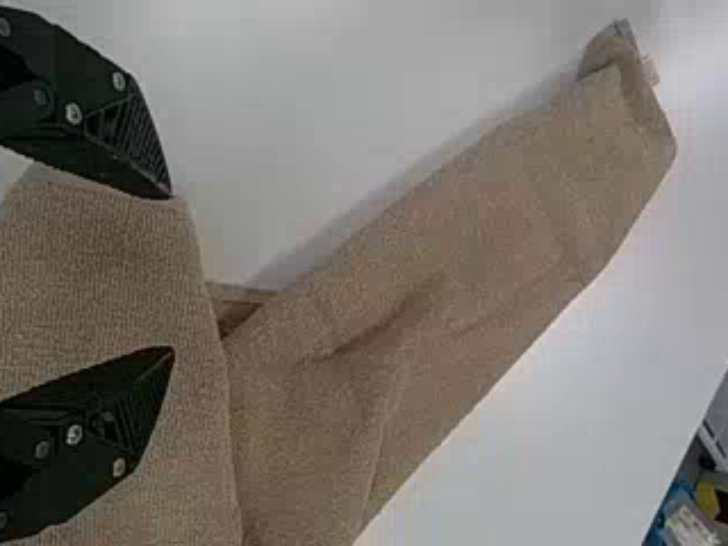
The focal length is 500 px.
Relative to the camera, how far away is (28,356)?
0.223 metres

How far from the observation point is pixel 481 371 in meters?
0.339

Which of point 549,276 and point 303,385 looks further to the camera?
point 549,276

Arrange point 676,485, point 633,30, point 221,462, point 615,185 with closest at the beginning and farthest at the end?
point 221,462 < point 615,185 < point 633,30 < point 676,485

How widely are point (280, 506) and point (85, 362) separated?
0.133 m

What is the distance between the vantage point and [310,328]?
28.8 centimetres

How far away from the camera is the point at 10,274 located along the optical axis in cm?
21.6

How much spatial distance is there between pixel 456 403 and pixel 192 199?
0.212 meters

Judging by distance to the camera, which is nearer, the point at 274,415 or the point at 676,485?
the point at 274,415

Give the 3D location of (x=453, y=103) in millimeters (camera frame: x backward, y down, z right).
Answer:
(-360, -123, 65)

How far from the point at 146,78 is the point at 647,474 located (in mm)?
509

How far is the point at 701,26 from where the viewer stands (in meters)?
0.528

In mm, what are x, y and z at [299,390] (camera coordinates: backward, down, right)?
(-285, 68, -38)

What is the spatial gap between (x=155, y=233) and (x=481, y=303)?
21.3 cm

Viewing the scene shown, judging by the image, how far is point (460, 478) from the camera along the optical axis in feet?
1.145

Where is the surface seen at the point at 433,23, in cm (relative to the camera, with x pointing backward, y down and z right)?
(-35.2, -17.8, 4.9)

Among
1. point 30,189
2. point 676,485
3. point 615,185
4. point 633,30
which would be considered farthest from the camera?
point 676,485

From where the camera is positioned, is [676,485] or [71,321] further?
[676,485]

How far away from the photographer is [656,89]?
1.579ft

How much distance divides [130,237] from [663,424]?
483 mm

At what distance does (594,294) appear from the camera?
42.6 centimetres

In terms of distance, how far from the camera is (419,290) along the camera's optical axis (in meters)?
0.325

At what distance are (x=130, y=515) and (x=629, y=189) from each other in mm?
423
